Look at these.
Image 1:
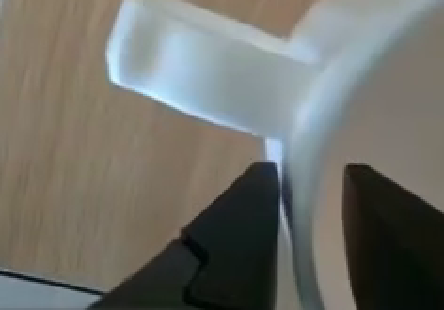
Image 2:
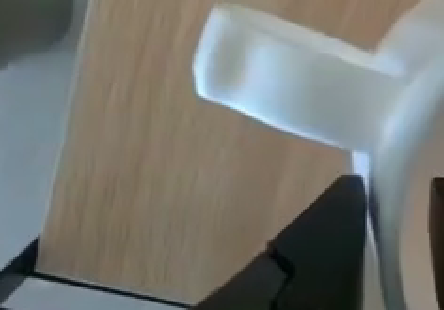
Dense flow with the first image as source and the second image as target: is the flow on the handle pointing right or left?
right
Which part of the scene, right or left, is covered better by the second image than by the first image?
left
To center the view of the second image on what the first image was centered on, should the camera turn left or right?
right
